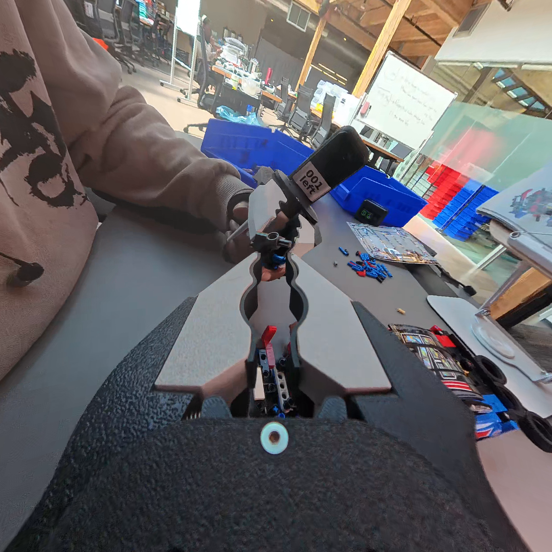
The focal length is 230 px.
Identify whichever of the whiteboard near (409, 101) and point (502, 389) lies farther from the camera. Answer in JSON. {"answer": "whiteboard near (409, 101)"}
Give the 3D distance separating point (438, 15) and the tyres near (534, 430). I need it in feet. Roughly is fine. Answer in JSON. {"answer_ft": 22}
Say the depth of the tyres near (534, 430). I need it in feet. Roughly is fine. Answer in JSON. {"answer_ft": 1}
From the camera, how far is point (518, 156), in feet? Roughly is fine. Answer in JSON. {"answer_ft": 11}
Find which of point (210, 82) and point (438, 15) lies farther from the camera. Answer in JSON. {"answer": "point (438, 15)"}
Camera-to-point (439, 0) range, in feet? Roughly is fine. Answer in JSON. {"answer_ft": 13}
